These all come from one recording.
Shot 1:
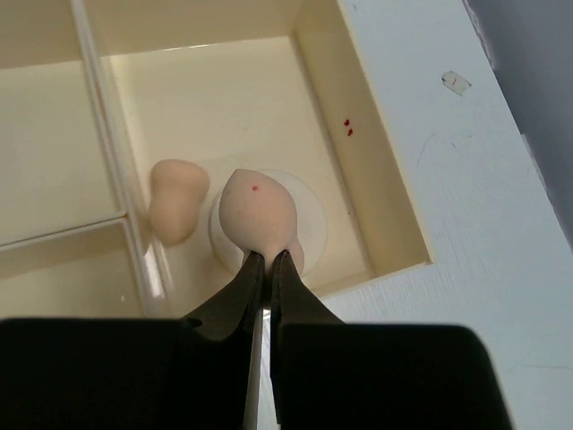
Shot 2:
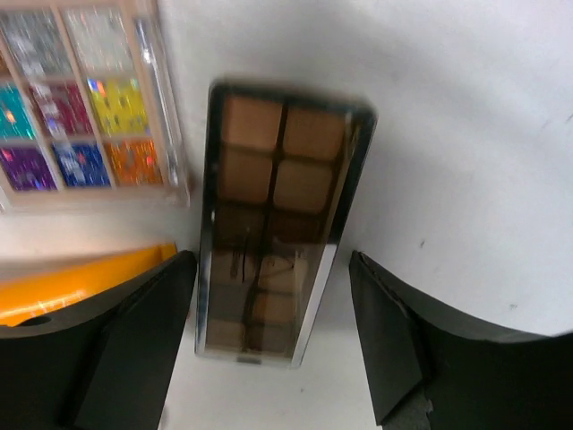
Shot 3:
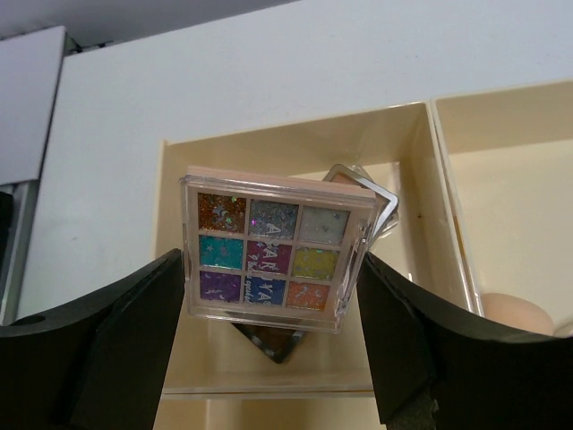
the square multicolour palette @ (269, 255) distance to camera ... 137 millimetres
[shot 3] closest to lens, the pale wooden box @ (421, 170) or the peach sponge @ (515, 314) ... the peach sponge
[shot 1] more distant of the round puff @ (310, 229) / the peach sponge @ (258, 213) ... the round puff
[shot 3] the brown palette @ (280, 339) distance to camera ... 221 millimetres
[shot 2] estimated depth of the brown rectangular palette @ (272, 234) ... 136 millimetres
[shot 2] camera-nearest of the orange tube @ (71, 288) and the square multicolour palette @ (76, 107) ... the square multicolour palette
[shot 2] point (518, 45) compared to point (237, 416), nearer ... point (518, 45)
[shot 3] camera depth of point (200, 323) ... 243 millimetres
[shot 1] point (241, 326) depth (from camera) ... 74 millimetres
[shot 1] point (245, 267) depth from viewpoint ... 122 millimetres
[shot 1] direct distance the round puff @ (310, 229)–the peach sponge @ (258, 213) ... 130 millimetres
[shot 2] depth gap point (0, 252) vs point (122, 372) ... 64 millimetres
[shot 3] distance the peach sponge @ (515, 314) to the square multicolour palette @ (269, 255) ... 139 millimetres
